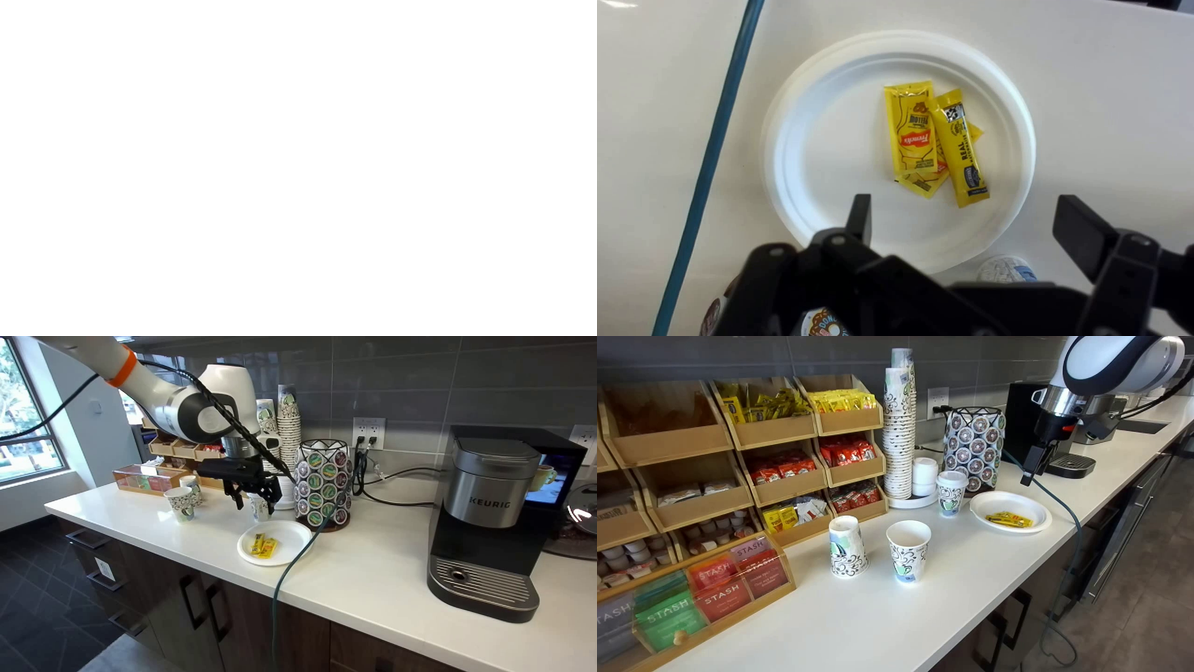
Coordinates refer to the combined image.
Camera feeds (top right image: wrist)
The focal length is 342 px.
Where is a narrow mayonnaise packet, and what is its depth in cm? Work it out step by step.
Location: (963, 159)
Edges: (944, 152), (972, 144)
Size in the image = √((972 − 944)² + (152 − 144)²) = 29 px
Real size ≈ 2.5 cm
Distance = focal length × real size / size in the image = 342 × 2.5 / 29 = 29.5 cm
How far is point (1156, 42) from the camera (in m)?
0.256
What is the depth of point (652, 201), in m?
0.316
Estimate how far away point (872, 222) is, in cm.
33.0
